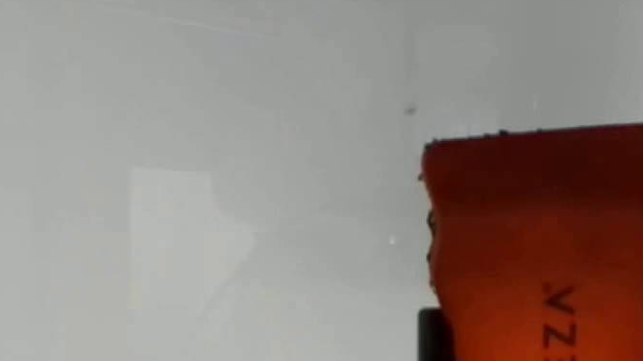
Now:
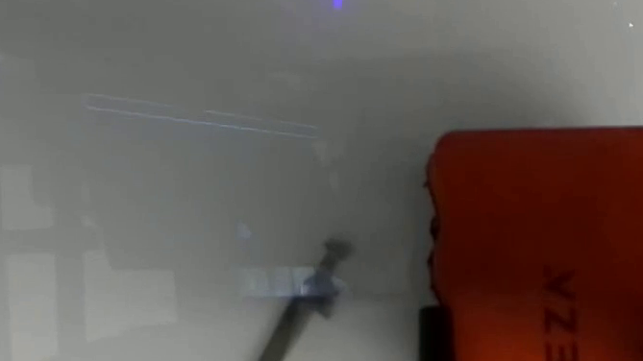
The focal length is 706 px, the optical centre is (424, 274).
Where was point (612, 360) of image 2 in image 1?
moved
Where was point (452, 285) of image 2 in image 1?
moved
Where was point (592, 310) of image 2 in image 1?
moved
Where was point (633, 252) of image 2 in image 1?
moved
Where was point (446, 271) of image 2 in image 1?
moved
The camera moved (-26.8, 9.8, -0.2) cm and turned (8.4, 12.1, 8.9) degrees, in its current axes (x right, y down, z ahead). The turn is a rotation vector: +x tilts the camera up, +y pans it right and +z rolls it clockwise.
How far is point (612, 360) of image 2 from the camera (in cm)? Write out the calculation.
Match in image 1: it moved, so can't triangulate
Estimated depth ~ 15.6 cm
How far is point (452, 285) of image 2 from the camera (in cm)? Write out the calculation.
Match in image 1: it moved, so can't triangulate
Estimated depth ~ 15.6 cm
